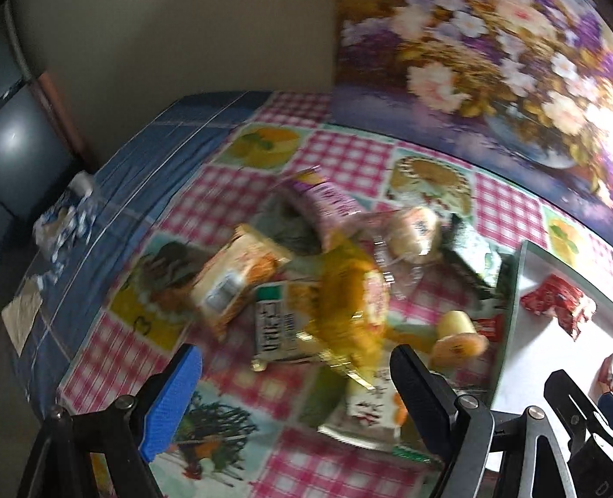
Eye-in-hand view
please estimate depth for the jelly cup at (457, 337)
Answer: About 6.8 inches.
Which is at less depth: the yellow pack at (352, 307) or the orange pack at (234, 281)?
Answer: The yellow pack.
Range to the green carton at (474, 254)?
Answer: About 8.4 inches.
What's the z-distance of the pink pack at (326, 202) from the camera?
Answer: About 10.2 inches.
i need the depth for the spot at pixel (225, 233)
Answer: About 11.6 inches.
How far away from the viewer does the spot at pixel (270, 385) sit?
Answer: About 7.9 inches.
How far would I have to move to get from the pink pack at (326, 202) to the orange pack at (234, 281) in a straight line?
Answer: About 4.5 inches.
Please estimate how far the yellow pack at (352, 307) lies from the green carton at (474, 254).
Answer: About 5.3 inches.
